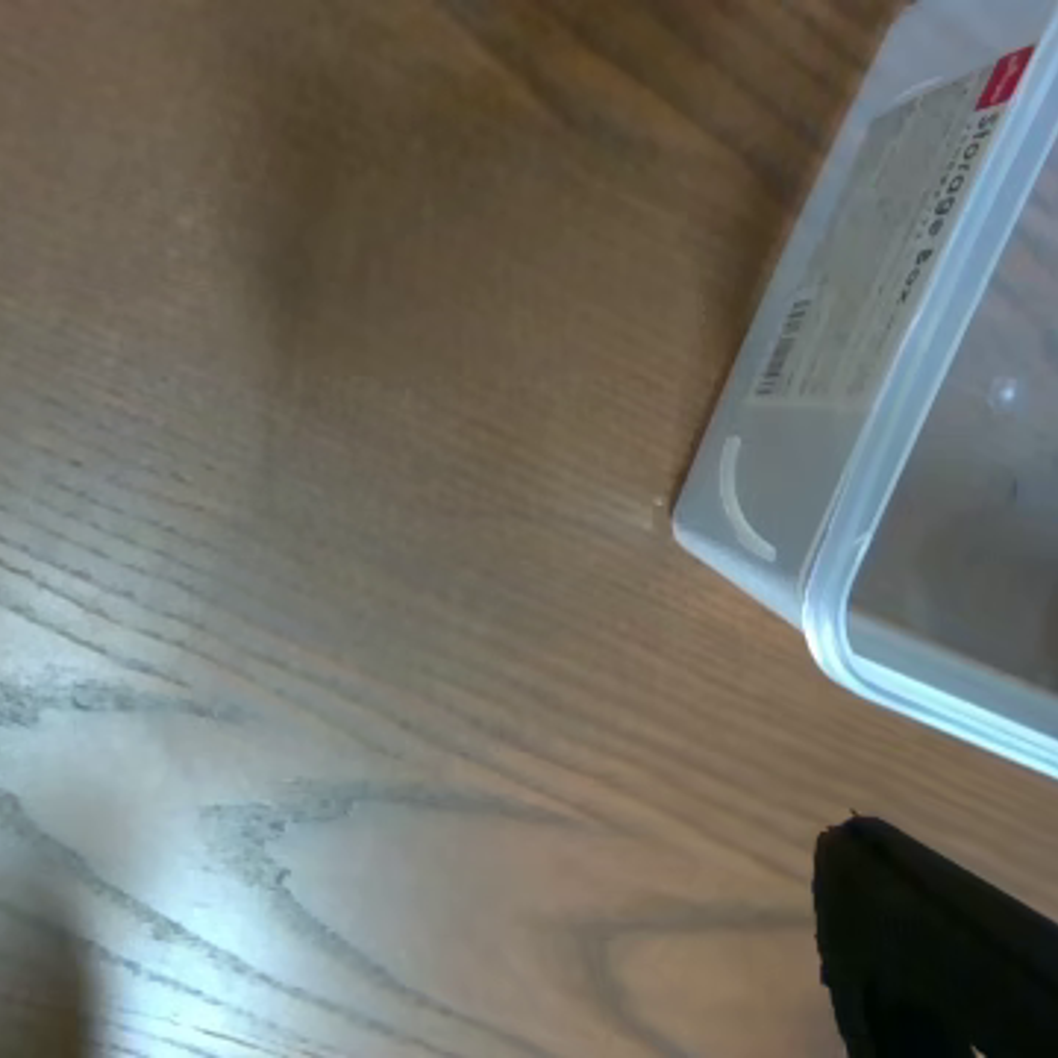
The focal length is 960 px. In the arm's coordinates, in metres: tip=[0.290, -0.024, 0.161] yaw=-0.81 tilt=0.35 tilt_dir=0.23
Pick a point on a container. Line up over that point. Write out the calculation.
Container: at (886, 465)
Going straight down, the gripper lands at: (298, 553)
Offset right in the image ≈ 0.104 m
Offset up in the image ≈ 0.034 m
Image right, in the arm's axes = (cos(yaw), sin(yaw)) = (cos(-0.81), sin(-0.81)) = (0.689, -0.724)
Image up, in the arm's axes = (-sin(yaw), cos(yaw)) = (0.724, 0.689)
Move = offset right · image right + offset up · image up = 0.104 · (0.689, -0.724) + 0.034 · (0.724, 0.689) = (0.096, -0.052) m
Goal = tip + move = (0.290, -0.024) + (0.096, -0.052) = (0.386, -0.076) m
Length of the move = √(0.096² + (-0.052)²) = 0.109 m
Lined up already (within 0.02 m)? 0.109 ≥ 0.02, so no
